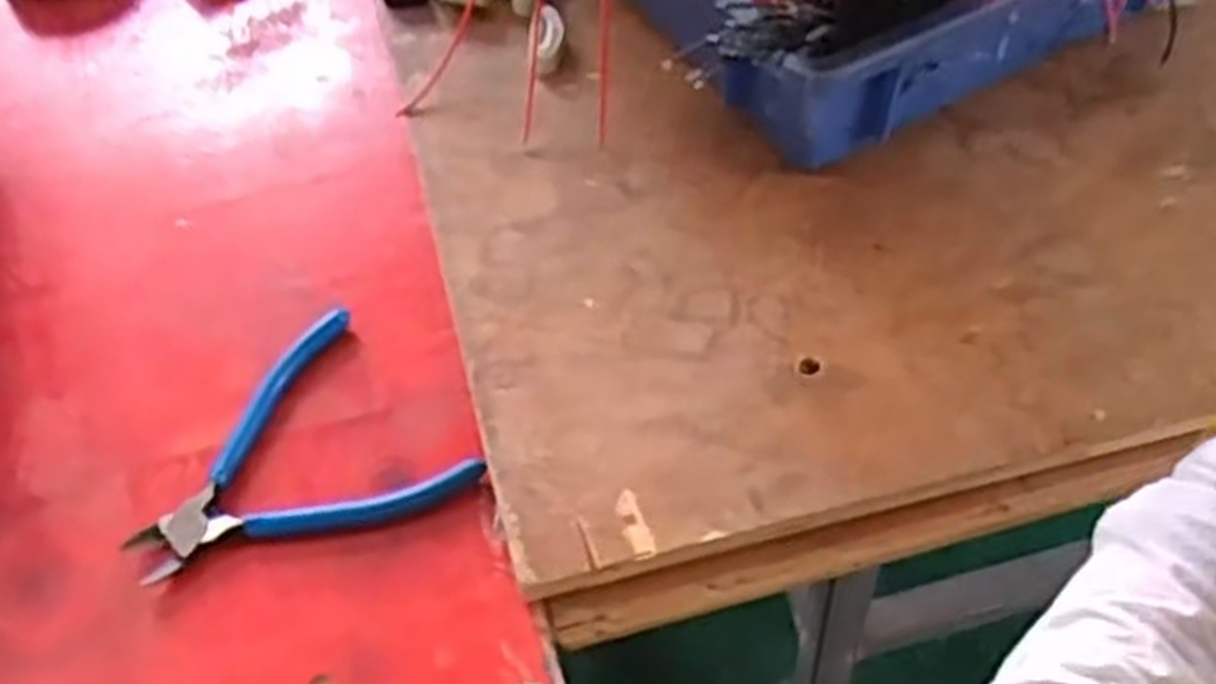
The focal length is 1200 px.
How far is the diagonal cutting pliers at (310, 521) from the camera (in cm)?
54.0
